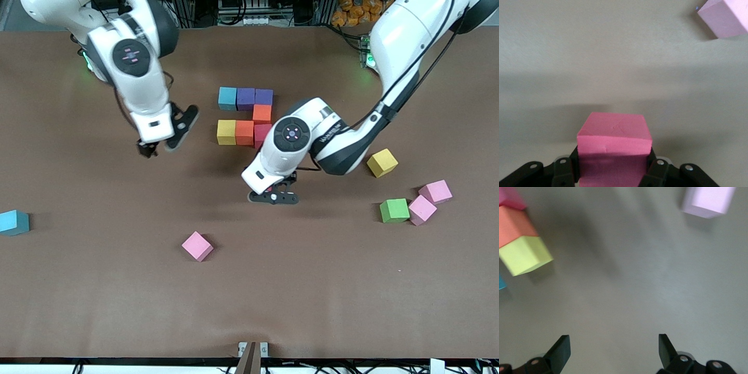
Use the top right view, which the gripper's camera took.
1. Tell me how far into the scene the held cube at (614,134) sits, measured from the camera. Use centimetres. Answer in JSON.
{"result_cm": 11.9}
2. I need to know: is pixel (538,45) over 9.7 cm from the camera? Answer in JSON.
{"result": true}
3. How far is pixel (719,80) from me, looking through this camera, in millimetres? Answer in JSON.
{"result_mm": 290}
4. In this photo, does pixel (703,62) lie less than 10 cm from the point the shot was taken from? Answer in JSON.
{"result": false}
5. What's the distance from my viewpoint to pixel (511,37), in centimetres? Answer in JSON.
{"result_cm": 23.1}
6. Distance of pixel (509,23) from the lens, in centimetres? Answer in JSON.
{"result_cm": 22.7}
